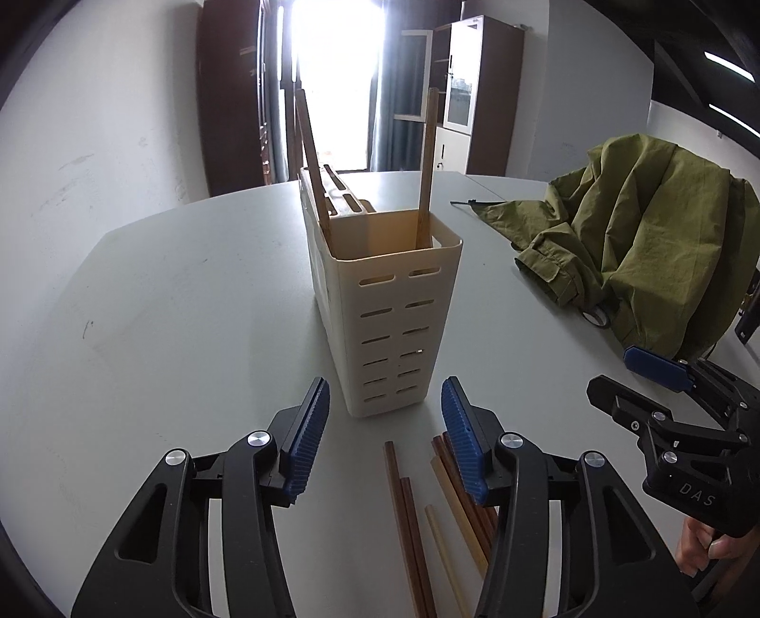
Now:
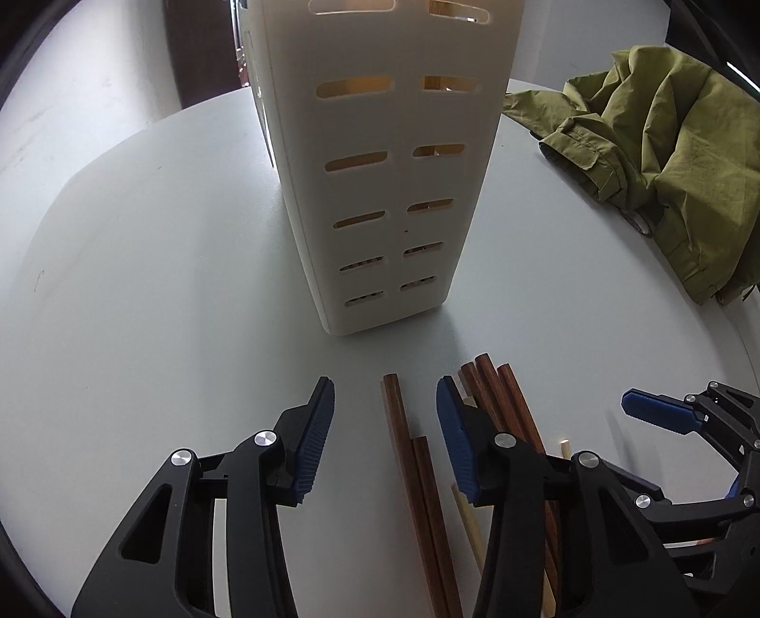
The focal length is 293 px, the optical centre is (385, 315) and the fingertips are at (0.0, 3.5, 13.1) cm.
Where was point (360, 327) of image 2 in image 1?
[371, 412]
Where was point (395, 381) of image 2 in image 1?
[392, 446]
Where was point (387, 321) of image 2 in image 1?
[388, 409]
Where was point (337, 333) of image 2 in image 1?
[357, 415]
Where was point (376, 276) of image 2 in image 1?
[383, 368]
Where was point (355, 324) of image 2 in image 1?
[368, 410]
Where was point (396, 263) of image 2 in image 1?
[395, 361]
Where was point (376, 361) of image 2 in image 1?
[380, 435]
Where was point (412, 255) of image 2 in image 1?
[405, 357]
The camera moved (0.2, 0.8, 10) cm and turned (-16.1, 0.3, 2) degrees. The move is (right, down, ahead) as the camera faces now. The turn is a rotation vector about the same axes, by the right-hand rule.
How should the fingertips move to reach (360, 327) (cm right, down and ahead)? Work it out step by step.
Match in image 1: (371, 412)
Lens distortion: small
Corrected for the turn = (371, 412) rotated by (16.1, -0.3, -2) degrees = (372, 327)
Disparity in x = 372 - 360 = 12 px
Pixels from centre = 372 - 385 = -13 px
Depth = (focal length * move right - pixels from centre * move ahead) / disparity = (293 * 0.2 - (-13) * 10) / 12 = (58.6 - (-130)) / 12 = 188.6 / 12 = 15.7 cm
Right of the camera = (x - centre x) * depth / focal length = (360 - 385) * 15.7 / 293 = -1.3 cm
Down from the camera = (y - centre y) * depth / focal length = (327 - 315) * 15.7 / 293 = 0.6 cm
From the fingertips = (right, down, depth) - fingertips = (-1.3, 0.6, 15.7) - (0.0, 3.5, 13.1) = (-1.3, -2.9, 2.6) cm
Between the fingers? no
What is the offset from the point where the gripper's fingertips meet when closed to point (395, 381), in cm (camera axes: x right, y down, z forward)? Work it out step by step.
Match in image 1: (392, 446)
Lens distortion: too large to triangulate
Depth: about 14.6 cm
Right of the camera = (x - centre x) * depth / focal length = (395 - 385) * 14.6 / 293 = 0.5 cm
Down from the camera = (y - centre y) * depth / focal length = (381 - 315) * 14.6 / 293 = 3.3 cm
From the fingertips = (right, down, depth) - fingertips = (0.5, 3.3, 14.6) - (0.0, 3.5, 13.1) = (0.5, -0.2, 1.5) cm
Between the fingers? no
